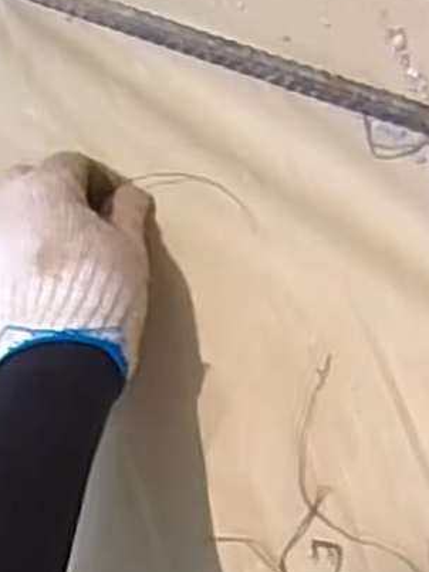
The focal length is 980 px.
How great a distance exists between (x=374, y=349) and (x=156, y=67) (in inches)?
8.78

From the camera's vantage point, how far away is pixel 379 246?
55.2 cm

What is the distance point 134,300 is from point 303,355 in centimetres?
10.4

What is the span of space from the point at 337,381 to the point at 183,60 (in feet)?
0.73

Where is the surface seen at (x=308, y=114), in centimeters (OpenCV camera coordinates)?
(5.7, -10.4, 59.0)

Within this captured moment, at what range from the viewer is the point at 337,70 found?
60.1 cm

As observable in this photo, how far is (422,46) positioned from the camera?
599 mm

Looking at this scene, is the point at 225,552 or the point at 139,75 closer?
the point at 225,552

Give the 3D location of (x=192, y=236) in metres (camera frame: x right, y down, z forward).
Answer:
(-0.012, -0.029, 0.567)

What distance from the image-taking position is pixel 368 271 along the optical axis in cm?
54.6

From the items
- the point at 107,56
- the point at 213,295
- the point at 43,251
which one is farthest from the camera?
the point at 107,56

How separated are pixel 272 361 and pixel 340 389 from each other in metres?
0.04

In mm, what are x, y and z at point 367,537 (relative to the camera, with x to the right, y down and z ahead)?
(77, 126, 502)

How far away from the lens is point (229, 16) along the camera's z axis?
616mm

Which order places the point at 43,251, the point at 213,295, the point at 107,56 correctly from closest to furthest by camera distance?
the point at 43,251, the point at 213,295, the point at 107,56

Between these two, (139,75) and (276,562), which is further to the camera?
(139,75)

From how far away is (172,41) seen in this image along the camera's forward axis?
1.991 feet

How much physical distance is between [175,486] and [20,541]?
15.0 centimetres

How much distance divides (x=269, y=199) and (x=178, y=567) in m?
0.20

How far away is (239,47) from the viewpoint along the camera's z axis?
1.951 feet

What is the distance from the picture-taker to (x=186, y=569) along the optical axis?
507 mm

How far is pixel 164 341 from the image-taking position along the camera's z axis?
0.55 m

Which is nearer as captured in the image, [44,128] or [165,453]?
[165,453]
